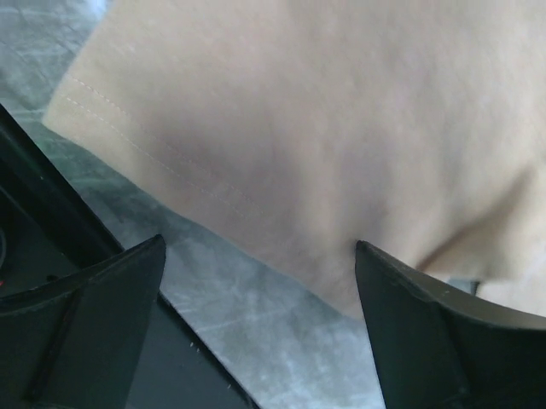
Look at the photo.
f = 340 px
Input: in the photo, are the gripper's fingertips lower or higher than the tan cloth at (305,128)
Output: lower
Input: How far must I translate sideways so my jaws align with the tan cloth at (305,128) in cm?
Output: right 1.8 centimetres
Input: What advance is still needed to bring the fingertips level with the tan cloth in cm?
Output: 2.2 centimetres
